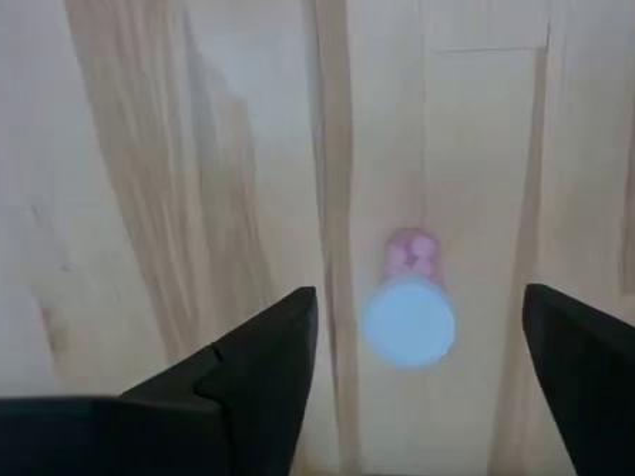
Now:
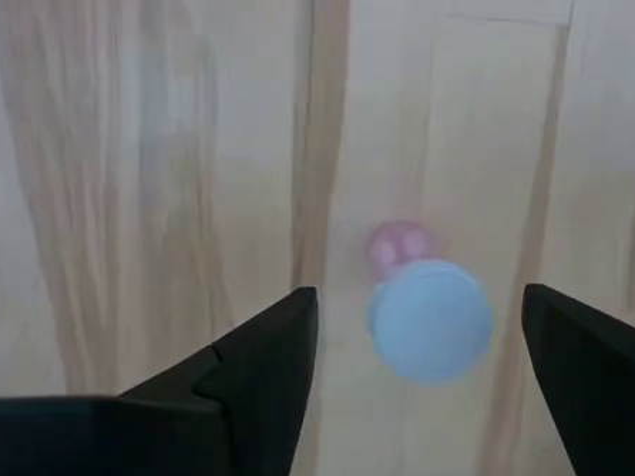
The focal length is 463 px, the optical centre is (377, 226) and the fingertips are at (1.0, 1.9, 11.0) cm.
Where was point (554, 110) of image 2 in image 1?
[539, 122]
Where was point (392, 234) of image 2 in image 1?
[401, 241]
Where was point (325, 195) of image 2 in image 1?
[345, 213]
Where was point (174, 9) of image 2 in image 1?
[213, 77]
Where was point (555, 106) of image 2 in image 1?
[540, 119]
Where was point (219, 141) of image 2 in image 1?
[258, 176]
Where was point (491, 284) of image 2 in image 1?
[492, 279]
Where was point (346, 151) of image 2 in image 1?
[358, 175]
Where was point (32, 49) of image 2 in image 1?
[115, 113]
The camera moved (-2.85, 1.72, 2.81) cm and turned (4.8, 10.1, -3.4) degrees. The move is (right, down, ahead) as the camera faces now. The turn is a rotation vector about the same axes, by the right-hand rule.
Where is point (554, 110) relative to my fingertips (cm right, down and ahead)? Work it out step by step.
Match in image 1: (539, 122)
Lens distortion: small
Without the rotation = (539, 122) rotated by (-4.8, -10.1, 3.4) degrees = (455, 173)
Disparity in x = 455 − 554 = -99 px
Pixels from centre = 455 − 377 = 78 px
Depth = (focal length × move right − pixels from centre × move ahead) ÷ disparity = (463 × (-2.85) − 78 × 2.81) ÷ (-99) = (-1319.55 − 219.18) ÷ (-99) = -1538.73 ÷ (-99) = 15.5 cm
Right of the camera = (x − centre x) × depth ÷ focal length = (554 − 377) × 15.5 ÷ 463 = 5.9 cm
Down from the camera = (y − centre y) × depth ÷ focal length = (110 − 226) × 15.5 ÷ 463 = -3.9 cm
From the fingertips = (right, down, depth) − fingertips = (5.9, -3.9, 15.5) − (1.0, 1.9, 11.0) = (4.9, -5.8, 4.5) cm
Between the fingers? no
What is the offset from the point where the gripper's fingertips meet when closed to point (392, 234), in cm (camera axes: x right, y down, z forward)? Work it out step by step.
Match in image 1: (401, 241)
Lens distortion: small
Without the rotation = (401, 241) rotated by (-4.8, -10.1, 3.4) degrees = (317, 279)
Disparity in x = 317 − 392 = -75 px
Pixels from centre = 317 − 377 = -60 px
Depth = (focal length × move right − pixels from centre × move ahead) ÷ disparity = (463 × (-2.85) − (-60) × 2.81) ÷ (-75) = (-1319.55 − (-168.6)) ÷ (-75) = -1150.95 ÷ (-75) = 15.3 cm
Right of the camera = (x − centre x) × depth ÷ focal length = (392 − 377) × 15.3 ÷ 463 = 0.5 cm
Down from the camera = (y − centre y) × depth ÷ focal length = (234 − 226) × 15.3 ÷ 463 = 0.3 cm
From the fingertips = (right, down, depth) − fingertips = (0.5, 0.3, 15.3) − (1.0, 1.9, 11.0) = (-0.5, -1.6, 4.3) cm
Between the fingers? no
